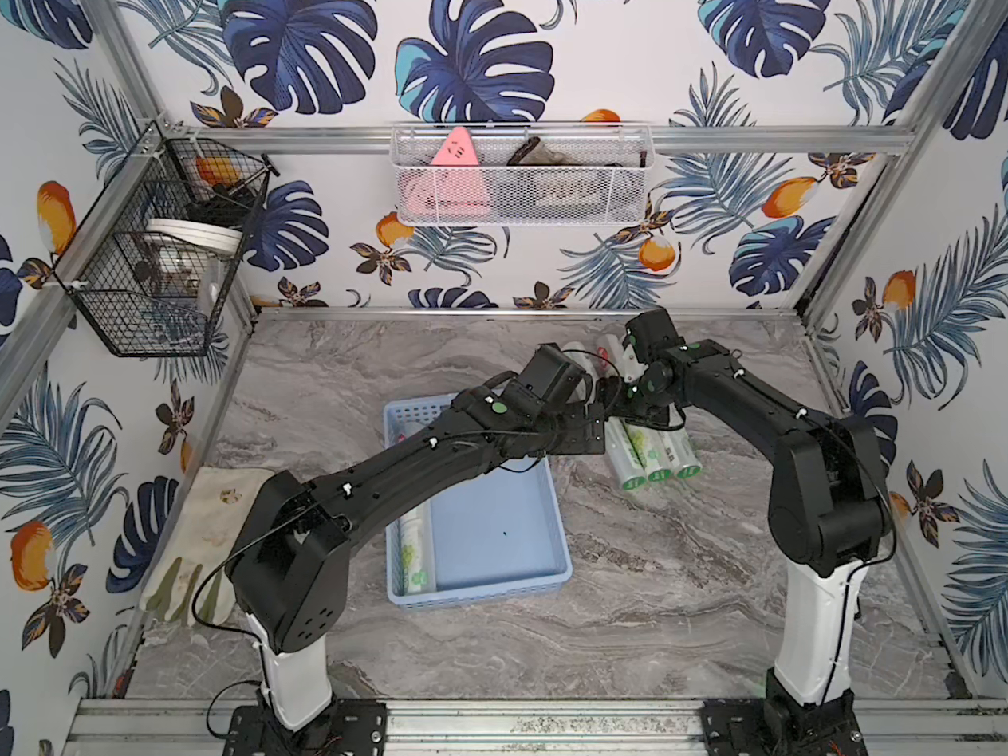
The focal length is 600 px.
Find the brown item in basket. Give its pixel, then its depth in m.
(533, 153), 0.923 m
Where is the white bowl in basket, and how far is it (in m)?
(193, 239), 0.802 m
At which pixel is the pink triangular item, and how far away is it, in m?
(449, 189), 0.887 m
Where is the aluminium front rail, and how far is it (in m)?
(431, 737), 0.771 m
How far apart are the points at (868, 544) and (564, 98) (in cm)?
74.5
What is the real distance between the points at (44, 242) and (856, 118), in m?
1.17
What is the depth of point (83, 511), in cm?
79.3
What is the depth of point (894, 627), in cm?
84.9
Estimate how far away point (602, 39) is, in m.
0.86
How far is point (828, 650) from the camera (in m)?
0.61
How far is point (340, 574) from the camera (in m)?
0.47
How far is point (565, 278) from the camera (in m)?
1.23
